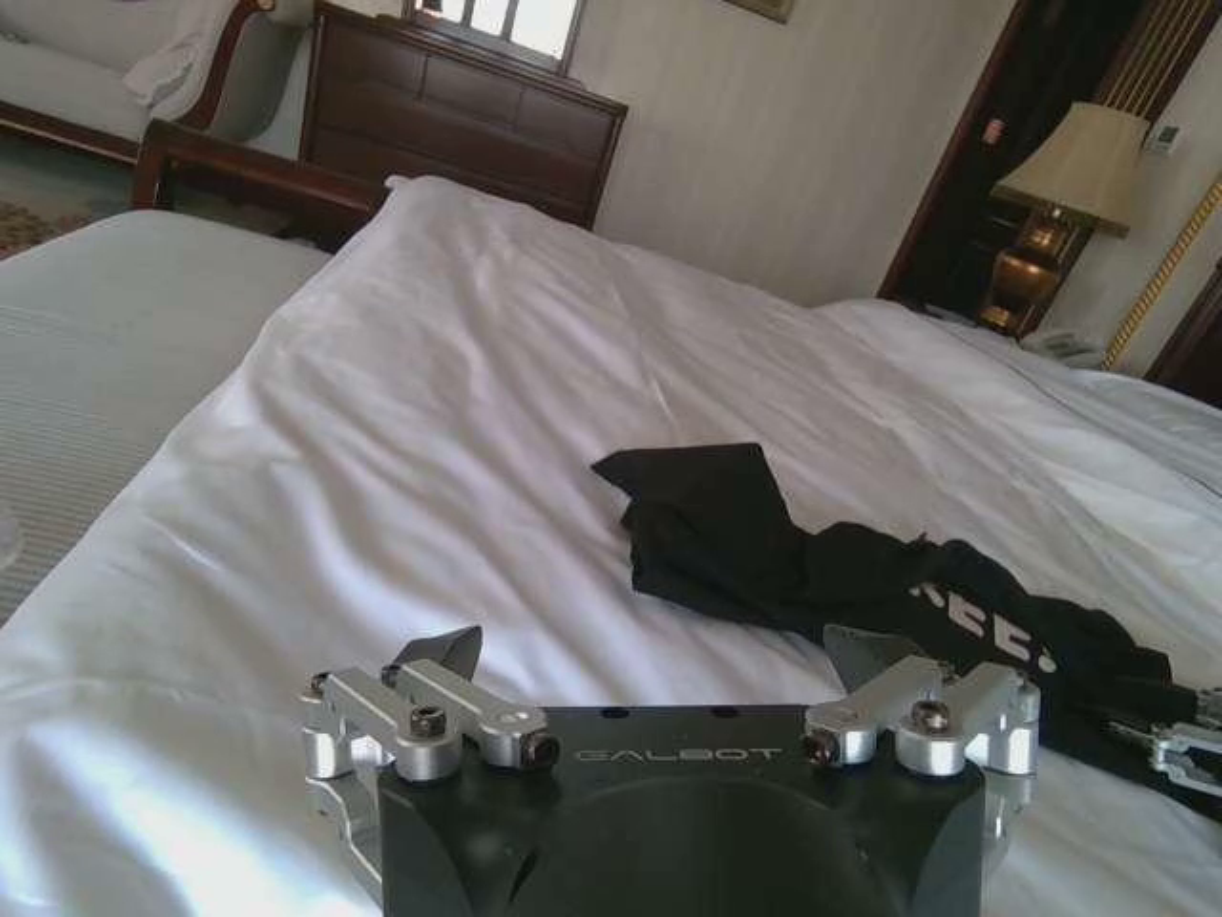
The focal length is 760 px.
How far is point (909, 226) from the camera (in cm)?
363.8
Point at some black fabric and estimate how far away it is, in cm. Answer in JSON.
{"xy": [718, 549], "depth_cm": 52.6}
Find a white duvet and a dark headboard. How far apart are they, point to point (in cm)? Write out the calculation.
White duvet: pixel (384, 486), depth ≈ 50.1 cm
Dark headboard: pixel (405, 100), depth ≈ 275.1 cm
Offset in the image plane ≈ 150.0 cm
Depth offset = 275.1 - 50.1 = 225.0 cm
Straight-line distance = √(offset in the image plane² + depth offset²) = √(150.0² + 225.0²) = 270.4 cm
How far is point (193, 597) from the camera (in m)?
0.35
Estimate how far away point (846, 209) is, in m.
3.60
